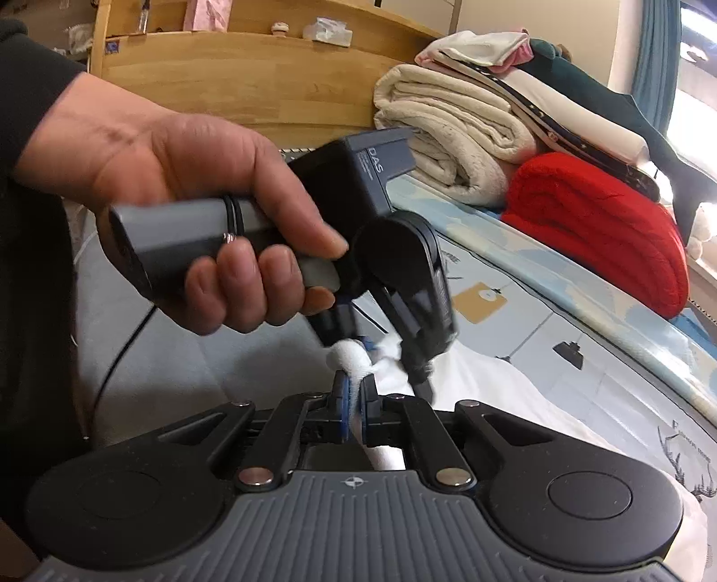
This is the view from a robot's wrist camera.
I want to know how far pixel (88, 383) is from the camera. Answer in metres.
Approx. 0.249 metres.
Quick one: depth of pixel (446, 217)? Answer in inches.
Approx. 29.6 inches.
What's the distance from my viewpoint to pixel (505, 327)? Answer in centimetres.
Approx. 44.6 centimetres.
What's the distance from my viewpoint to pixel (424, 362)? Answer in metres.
Approx. 0.208 metres.
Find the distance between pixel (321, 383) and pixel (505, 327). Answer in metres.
Approx. 0.281 metres.
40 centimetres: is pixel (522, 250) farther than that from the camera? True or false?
True.
